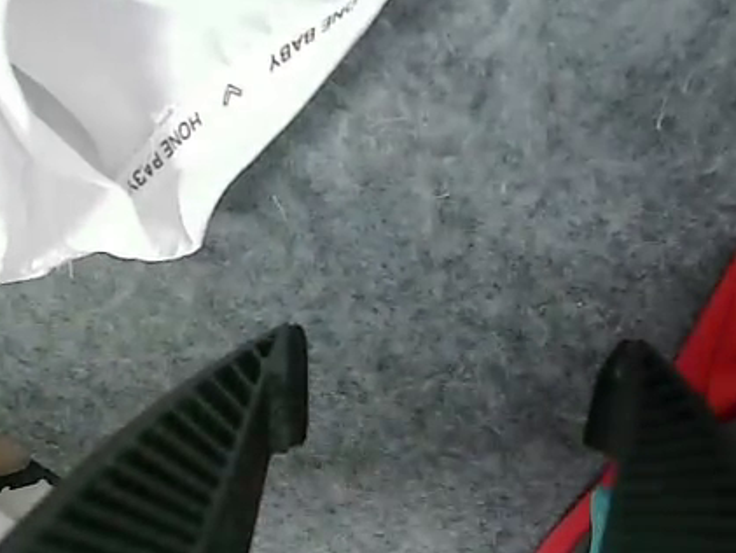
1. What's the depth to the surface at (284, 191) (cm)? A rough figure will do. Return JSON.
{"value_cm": 19}
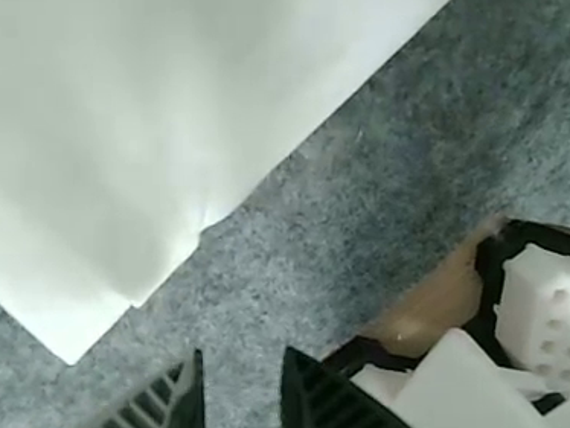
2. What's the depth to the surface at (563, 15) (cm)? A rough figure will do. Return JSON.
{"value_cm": 16}
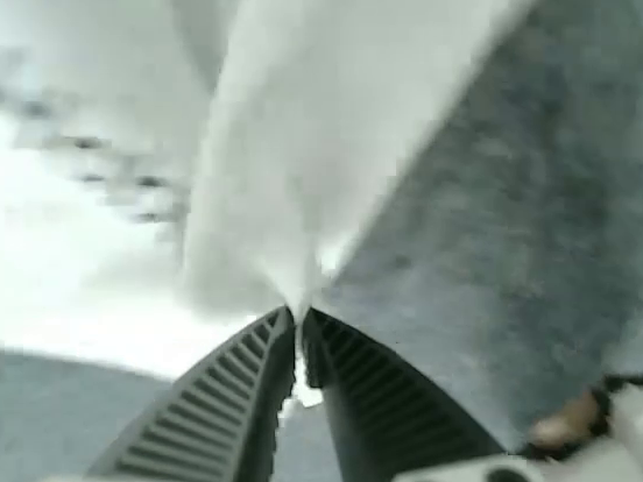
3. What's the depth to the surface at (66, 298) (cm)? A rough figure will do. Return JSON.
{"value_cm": 15}
